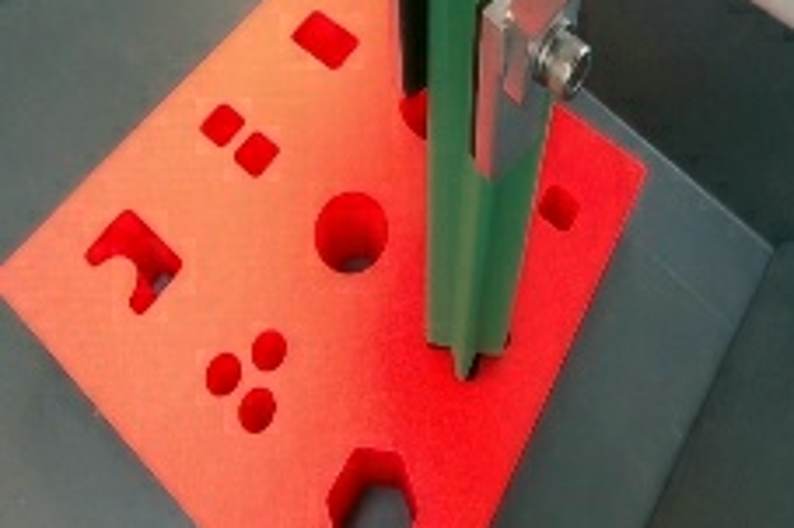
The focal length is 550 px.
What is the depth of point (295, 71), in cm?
30.7
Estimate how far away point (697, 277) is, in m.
0.32
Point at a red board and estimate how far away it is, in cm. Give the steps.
Location: (239, 288)
Opposite edges: (164, 102), (520, 453)
Span in pixels = √((520 − 164)² + (453 − 102)²) = 500 px
Real span ≈ 22.7 cm
Depth = focal length × real span ÷ span in pixels = 550 × 22.7 ÷ 500 = 25.0 cm
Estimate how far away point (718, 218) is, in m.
0.34
